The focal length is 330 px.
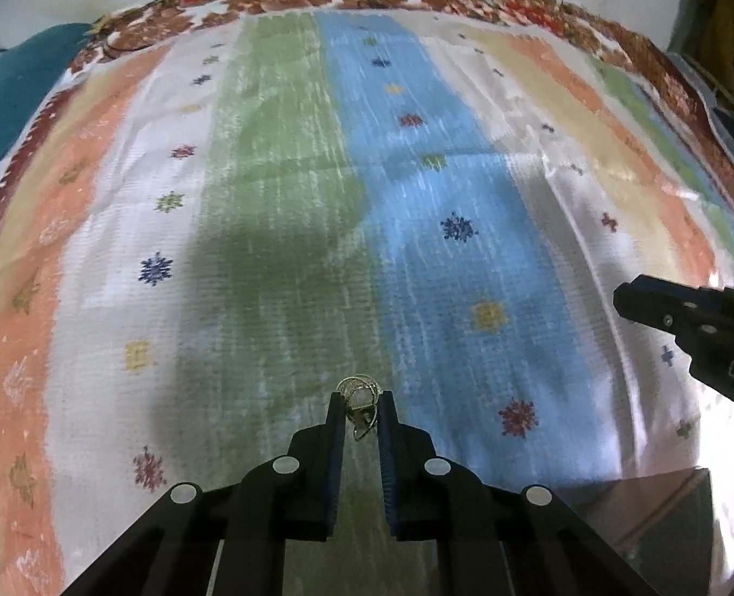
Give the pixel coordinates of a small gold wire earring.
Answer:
(360,399)

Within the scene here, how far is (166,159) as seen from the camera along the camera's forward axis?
0.212m

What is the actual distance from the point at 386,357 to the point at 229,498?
0.107m

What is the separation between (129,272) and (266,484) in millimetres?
171

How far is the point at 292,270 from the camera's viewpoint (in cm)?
17.9

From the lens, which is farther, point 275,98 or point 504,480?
point 275,98

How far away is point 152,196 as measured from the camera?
0.642 feet

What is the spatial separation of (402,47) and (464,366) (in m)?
0.368

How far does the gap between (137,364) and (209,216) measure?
0.101m

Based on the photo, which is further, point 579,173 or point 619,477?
point 579,173

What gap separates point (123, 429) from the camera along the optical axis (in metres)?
0.125

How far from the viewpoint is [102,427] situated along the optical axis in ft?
0.406

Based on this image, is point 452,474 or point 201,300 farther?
point 201,300

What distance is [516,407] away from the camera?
6.03 inches

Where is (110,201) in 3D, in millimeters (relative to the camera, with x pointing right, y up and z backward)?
(-195, 79, -191)

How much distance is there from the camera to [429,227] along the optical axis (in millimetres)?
197

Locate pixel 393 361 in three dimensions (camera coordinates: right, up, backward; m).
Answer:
(0.013, -0.031, -0.161)

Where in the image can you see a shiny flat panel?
[671,506]

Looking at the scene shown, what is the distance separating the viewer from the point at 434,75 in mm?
285
